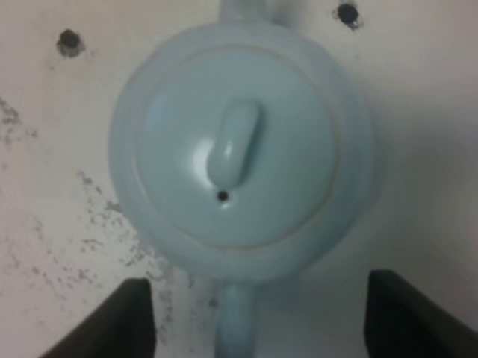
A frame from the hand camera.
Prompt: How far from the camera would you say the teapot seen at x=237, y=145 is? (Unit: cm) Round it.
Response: 9

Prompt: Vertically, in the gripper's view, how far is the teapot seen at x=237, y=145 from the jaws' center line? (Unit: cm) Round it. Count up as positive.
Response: 4

